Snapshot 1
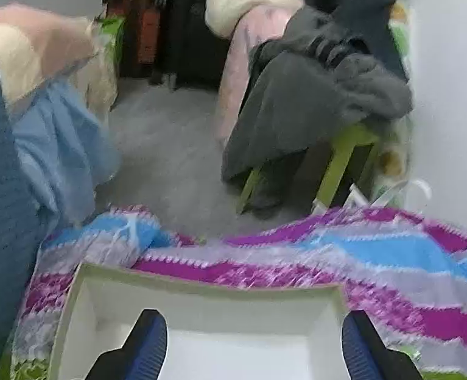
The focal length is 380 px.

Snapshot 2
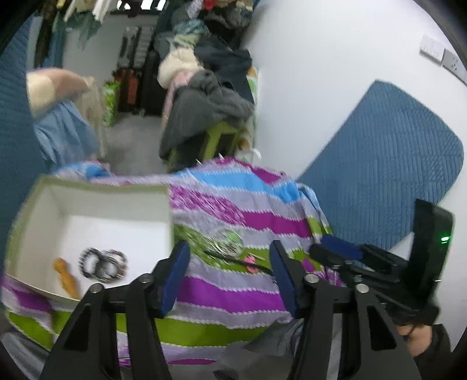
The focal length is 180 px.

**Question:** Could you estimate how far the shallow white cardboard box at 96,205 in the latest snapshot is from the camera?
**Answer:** 24.9 cm

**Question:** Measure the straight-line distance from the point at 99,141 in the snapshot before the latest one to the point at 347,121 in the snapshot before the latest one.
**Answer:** 50.0 cm

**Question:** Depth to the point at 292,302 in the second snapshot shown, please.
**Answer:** 7.1 cm

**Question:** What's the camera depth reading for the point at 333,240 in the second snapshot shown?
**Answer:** 18.6 cm

